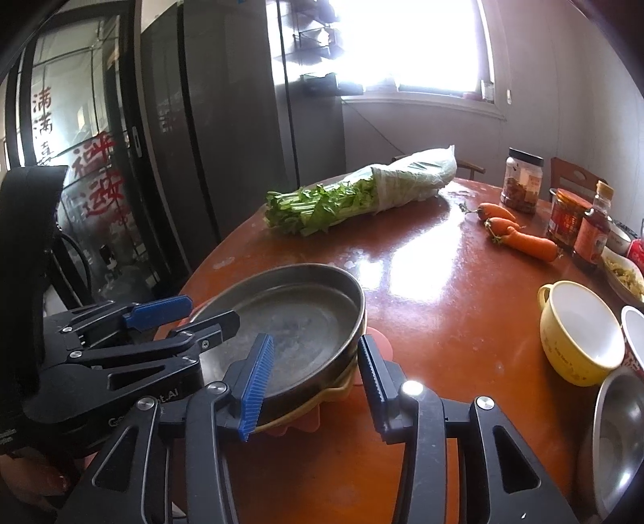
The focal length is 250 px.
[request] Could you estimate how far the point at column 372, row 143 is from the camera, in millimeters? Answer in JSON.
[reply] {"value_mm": 1235}
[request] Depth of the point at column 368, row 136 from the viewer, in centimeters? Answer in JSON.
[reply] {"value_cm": 122.0}
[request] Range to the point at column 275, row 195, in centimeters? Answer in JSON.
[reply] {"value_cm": 35.5}
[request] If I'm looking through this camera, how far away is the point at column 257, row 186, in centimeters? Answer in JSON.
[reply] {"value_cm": 93.0}
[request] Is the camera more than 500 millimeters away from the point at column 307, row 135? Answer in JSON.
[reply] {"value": true}
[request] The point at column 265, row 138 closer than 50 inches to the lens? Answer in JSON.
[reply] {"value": true}
